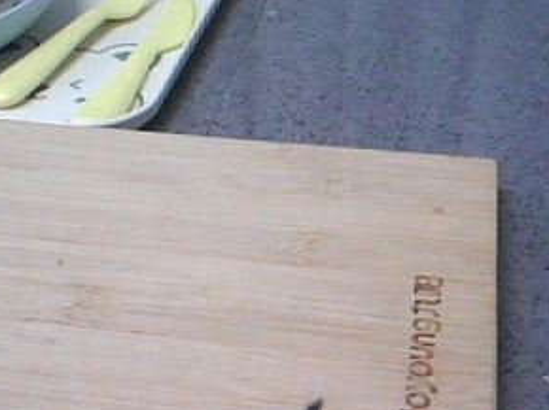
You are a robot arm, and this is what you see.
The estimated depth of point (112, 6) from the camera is 55.1 cm.
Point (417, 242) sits 34.9 cm from the camera.
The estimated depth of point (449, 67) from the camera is 50.6 cm.
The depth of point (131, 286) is 33.1 cm.
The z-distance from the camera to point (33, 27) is 54.5 cm.
